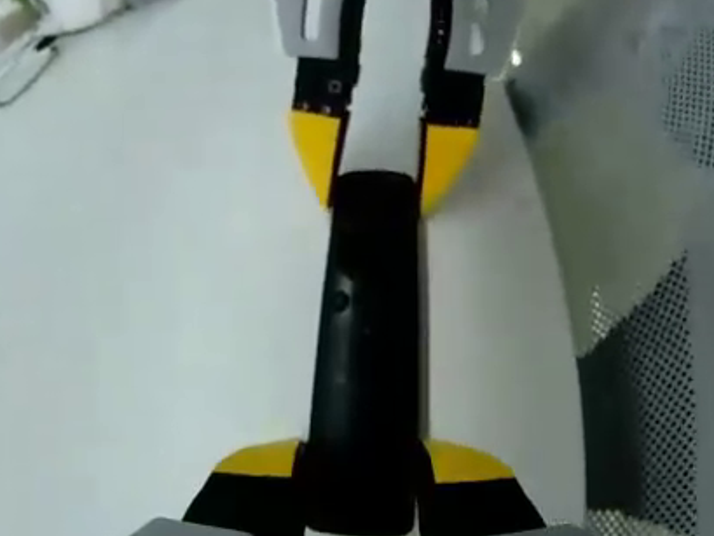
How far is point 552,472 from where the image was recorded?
11.4 cm

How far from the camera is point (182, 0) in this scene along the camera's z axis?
0.361m

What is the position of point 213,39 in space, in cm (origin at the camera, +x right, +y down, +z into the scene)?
(-13.6, -21.1, 28.0)

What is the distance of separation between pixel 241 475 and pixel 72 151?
0.928ft

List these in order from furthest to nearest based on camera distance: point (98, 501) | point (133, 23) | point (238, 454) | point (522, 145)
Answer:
point (133, 23)
point (522, 145)
point (98, 501)
point (238, 454)

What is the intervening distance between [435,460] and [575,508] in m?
0.081

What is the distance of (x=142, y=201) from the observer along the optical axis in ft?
0.612

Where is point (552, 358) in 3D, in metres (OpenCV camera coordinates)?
(0.081, 0.038, 0.136)

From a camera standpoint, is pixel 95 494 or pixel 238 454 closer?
pixel 238 454

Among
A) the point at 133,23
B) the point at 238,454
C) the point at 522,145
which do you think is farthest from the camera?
the point at 133,23

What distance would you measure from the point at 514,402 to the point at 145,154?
248mm

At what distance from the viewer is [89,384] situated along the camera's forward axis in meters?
0.137

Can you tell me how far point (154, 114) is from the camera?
227mm

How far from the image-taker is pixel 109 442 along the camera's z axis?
12.5cm

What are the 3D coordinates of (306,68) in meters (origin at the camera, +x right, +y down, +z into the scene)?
(-0.020, -0.076, 0.128)

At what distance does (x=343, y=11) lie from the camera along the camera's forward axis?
0.113m

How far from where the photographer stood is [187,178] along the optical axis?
0.192 m

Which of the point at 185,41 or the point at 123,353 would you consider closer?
the point at 123,353

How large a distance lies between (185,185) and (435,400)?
0.168 m

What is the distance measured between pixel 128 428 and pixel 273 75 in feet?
0.776

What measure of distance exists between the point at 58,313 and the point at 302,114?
16.8 cm

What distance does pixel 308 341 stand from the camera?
5.75 inches

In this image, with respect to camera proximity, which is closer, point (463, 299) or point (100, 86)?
point (463, 299)
